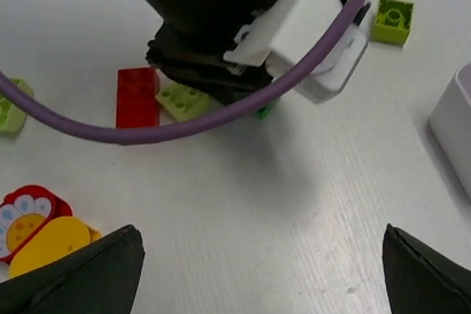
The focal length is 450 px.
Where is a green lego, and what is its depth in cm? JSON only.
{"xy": [391, 25], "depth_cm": 40.0}
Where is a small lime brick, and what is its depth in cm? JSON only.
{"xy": [185, 103], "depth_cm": 36.8}
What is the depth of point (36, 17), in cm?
42.2
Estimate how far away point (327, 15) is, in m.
0.228
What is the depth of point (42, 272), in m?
0.101
